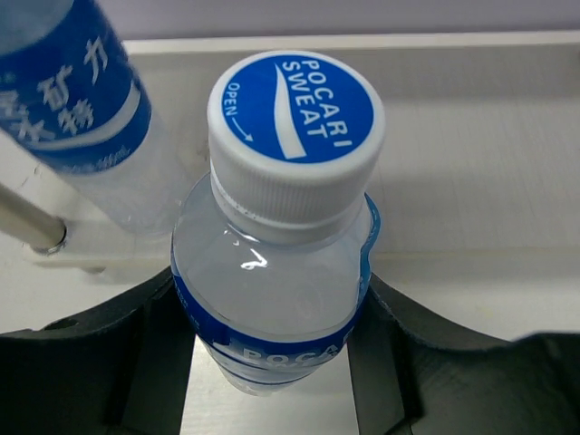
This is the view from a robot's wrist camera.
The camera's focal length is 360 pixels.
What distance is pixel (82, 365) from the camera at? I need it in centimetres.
6.1 cm.
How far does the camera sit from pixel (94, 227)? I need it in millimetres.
258 mm.
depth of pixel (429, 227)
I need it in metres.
0.258 m.
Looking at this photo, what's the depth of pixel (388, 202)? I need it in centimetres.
26.5 cm.
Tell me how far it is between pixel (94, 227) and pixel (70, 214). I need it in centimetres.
2.3 cm.
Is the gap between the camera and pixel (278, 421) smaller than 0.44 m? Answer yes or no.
Yes.
